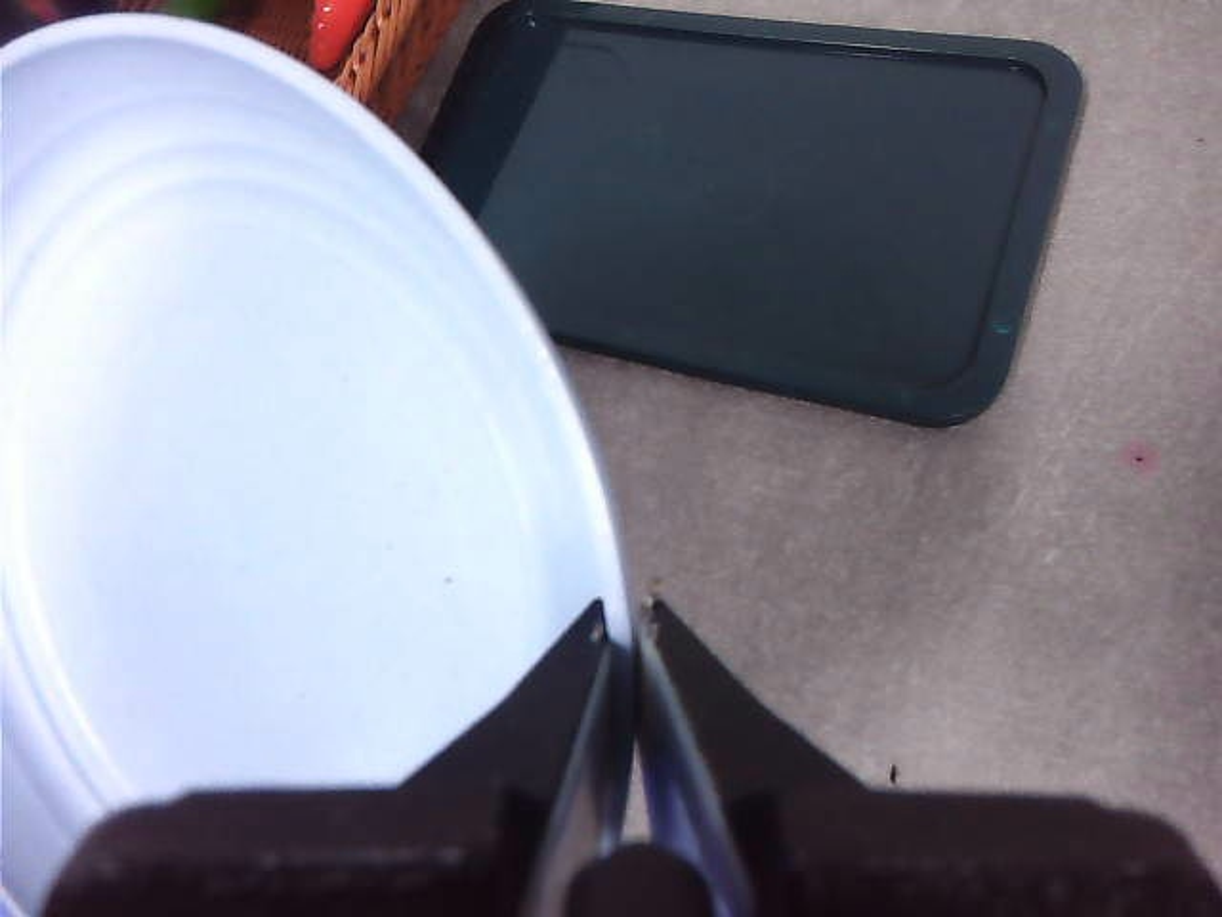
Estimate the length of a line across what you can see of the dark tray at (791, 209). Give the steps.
Physical span ≈ 26.8 cm
Edge pixels: (440, 115), (1040, 246)
Span in the image = √((1040 − 440)² + (246 − 115)²) = 614 px
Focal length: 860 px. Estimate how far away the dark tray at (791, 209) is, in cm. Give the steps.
Distance = focal length × physical span ÷ span in the image = 860 × 26.8 ÷ 614 = 37.5 cm
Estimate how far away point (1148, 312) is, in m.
0.30
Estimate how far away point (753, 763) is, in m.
0.08
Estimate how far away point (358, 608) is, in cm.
16.7
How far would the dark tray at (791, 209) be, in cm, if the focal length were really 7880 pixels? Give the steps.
Distance = focal length × physical span ÷ span in the image = 7880 × 26.8 ÷ 614 = 343.9 cm
